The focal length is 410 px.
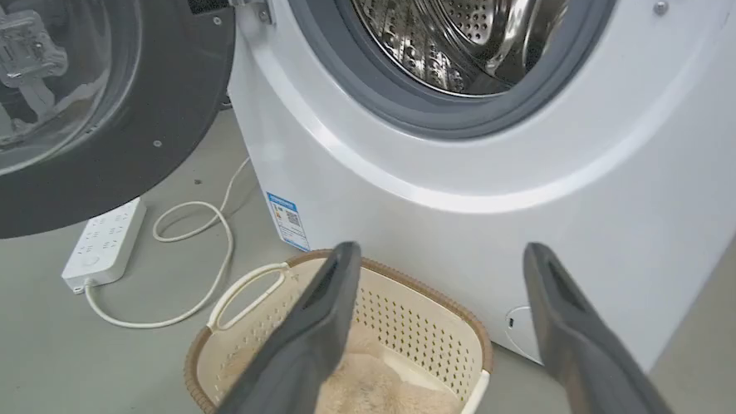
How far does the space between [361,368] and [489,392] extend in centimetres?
19.4

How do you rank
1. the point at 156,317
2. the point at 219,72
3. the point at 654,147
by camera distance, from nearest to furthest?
the point at 654,147 < the point at 219,72 < the point at 156,317

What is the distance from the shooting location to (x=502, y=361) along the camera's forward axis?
1.829 ft

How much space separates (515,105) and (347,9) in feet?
0.83

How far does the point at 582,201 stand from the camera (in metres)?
0.34

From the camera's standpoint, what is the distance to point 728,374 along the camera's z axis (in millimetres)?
481

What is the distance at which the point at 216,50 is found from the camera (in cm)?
48.7

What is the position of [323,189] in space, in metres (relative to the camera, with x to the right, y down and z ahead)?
(-0.060, -0.025, 0.592)

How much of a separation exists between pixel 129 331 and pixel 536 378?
63.7cm

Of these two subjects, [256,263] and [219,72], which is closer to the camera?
[219,72]

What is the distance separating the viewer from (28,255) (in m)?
0.91

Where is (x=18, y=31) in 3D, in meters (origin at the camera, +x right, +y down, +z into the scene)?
(-0.317, -0.160, 0.416)

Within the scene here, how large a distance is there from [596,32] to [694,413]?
1.629 feet

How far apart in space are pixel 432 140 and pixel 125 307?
616 millimetres

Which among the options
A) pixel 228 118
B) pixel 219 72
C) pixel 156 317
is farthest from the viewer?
pixel 228 118

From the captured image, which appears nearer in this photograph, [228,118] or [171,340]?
[171,340]

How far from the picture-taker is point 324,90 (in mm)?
512

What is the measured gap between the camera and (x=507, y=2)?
667 mm

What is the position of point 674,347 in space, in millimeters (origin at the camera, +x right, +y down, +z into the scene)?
(445, 205, 524)

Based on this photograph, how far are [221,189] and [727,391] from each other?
40.45 inches

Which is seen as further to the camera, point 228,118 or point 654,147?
point 228,118

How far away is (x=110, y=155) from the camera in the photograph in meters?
0.50

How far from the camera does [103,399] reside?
607 mm
